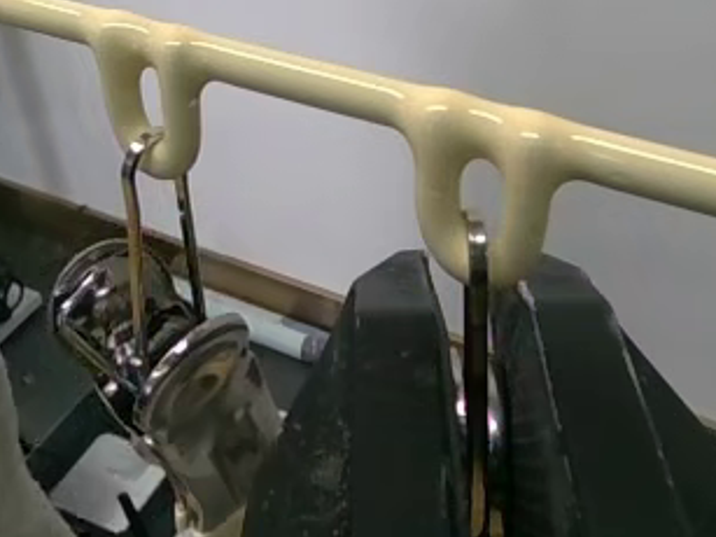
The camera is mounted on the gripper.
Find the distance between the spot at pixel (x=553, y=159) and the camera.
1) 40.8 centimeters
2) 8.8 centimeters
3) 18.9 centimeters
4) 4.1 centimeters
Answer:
2
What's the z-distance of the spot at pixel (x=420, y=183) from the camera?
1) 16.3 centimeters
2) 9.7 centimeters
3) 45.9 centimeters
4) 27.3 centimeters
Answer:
2
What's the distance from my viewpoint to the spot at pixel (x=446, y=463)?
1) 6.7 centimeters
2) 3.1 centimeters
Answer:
1
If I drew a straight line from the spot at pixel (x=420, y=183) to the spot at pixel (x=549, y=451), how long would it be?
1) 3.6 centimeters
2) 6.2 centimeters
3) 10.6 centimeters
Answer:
1
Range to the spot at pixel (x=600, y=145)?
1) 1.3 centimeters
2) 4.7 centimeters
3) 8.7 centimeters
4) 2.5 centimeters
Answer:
3
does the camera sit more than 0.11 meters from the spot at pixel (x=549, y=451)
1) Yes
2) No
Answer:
2
